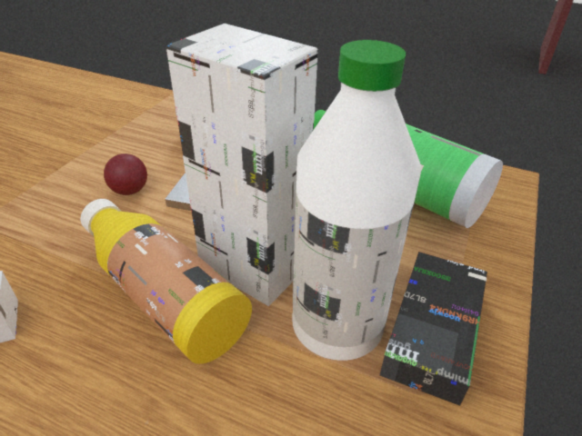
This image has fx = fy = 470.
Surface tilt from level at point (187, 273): 3 degrees
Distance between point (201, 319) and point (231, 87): 0.136 m
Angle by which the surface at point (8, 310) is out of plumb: 0 degrees
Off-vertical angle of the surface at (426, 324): 90 degrees
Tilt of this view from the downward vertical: 50 degrees
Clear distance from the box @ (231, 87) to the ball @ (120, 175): 0.107 m
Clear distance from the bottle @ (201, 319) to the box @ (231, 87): 0.011 m
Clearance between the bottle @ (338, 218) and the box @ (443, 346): 0.006 m
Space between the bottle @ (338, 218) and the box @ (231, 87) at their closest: 0.015 m
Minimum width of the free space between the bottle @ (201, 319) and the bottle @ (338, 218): 0.029 m
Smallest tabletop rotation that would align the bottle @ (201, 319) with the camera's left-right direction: 45 degrees
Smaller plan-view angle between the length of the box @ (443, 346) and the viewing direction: 23 degrees
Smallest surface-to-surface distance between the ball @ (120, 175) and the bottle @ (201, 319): 0.040 m
